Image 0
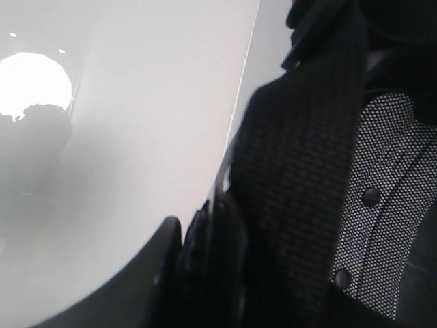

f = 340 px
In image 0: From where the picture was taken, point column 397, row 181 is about 17.9 centimetres away.
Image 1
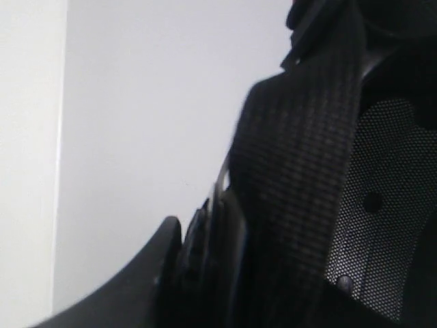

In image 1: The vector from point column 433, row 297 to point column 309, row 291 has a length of 15.2 centimetres.
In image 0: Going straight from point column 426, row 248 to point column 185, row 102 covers 59.0 centimetres.
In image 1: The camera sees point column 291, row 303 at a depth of 6.6 centimetres.
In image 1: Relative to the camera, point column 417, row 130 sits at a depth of 17.5 centimetres.
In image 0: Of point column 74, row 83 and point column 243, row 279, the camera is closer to point column 243, row 279.
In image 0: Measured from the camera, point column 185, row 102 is 72.0 centimetres away.
